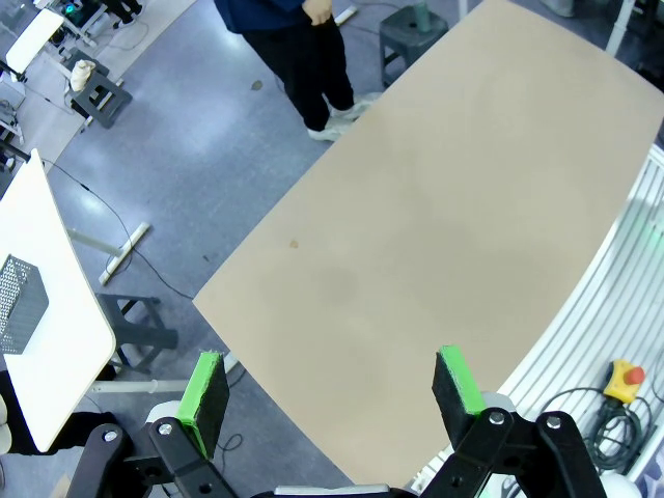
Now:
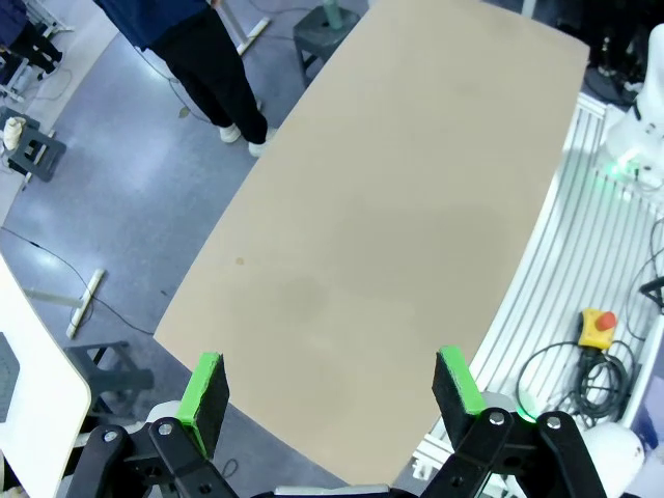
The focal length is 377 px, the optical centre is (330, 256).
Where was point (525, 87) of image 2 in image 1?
[602, 128]
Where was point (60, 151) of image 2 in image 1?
[125, 101]
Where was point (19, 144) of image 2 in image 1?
[85, 87]
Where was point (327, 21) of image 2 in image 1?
[415, 22]
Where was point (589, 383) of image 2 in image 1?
[605, 433]
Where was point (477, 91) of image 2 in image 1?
[556, 123]
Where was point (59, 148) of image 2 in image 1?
[125, 98]
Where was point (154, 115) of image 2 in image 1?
[226, 83]
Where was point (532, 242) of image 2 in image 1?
[581, 283]
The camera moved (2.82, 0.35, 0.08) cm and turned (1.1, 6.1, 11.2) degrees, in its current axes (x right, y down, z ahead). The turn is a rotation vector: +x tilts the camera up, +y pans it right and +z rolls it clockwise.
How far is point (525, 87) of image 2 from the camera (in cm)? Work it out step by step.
Same point in image 1: (602, 128)
Lens distortion: too large to triangulate
Depth by eye ≈ 73.6 cm
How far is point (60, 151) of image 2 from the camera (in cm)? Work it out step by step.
Same point in image 1: (125, 101)
Lens distortion: too large to triangulate
Depth by eye ≈ 237.3 cm
